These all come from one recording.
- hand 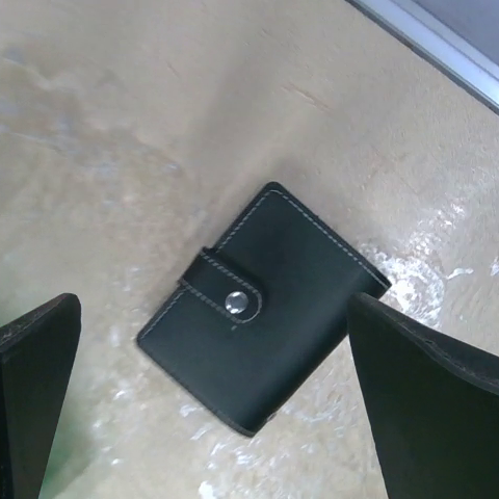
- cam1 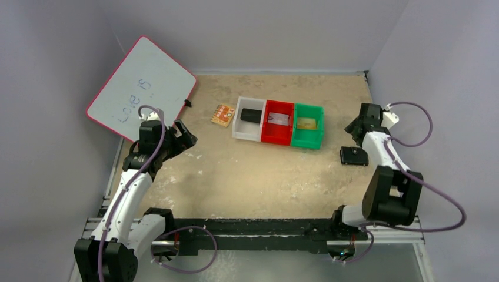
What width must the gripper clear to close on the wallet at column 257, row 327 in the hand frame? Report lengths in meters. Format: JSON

{"estimate_m": 0.103}

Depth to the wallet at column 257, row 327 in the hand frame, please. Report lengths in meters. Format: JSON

{"estimate_m": 0.212}

